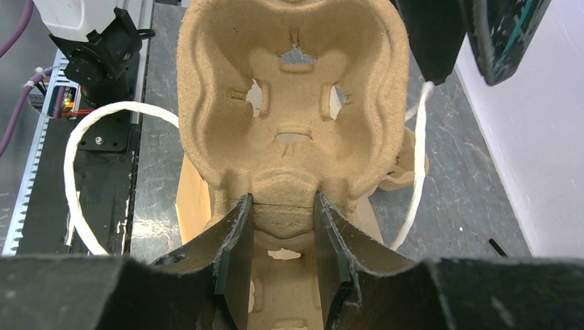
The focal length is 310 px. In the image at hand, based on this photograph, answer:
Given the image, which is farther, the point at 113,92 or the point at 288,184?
the point at 113,92

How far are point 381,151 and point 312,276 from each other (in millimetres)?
79

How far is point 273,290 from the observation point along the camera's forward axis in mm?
171

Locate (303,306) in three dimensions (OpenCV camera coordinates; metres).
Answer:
(0.006, 0.079, 0.171)

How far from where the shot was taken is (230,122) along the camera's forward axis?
159mm

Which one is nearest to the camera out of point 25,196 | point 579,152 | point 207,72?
point 207,72

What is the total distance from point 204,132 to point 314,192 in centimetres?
5.8

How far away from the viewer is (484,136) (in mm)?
700

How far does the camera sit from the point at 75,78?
1.241 ft

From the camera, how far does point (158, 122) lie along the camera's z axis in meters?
0.482

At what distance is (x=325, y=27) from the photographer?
5.73 inches

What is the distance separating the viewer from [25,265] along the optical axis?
33 mm

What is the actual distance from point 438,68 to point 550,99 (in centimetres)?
59.9

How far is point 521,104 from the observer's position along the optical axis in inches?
25.51

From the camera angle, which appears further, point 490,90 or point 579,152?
point 490,90

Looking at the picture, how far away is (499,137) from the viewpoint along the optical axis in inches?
27.18

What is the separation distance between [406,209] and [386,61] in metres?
0.466

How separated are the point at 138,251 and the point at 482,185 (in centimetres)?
64.1

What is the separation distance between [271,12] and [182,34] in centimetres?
4.0

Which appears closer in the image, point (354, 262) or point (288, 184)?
point (354, 262)

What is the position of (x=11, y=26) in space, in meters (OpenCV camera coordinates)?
(-0.440, -0.217, 0.474)

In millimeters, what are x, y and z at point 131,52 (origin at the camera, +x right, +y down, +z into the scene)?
(-206, -144, 390)

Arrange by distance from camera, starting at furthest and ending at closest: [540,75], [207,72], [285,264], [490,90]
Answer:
[490,90]
[540,75]
[285,264]
[207,72]
